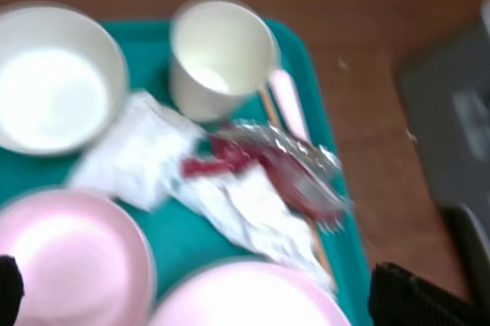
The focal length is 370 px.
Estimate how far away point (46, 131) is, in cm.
30.3
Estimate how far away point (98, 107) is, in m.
0.310
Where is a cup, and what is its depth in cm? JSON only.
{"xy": [224, 60], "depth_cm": 31.5}
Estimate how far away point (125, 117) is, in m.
0.287
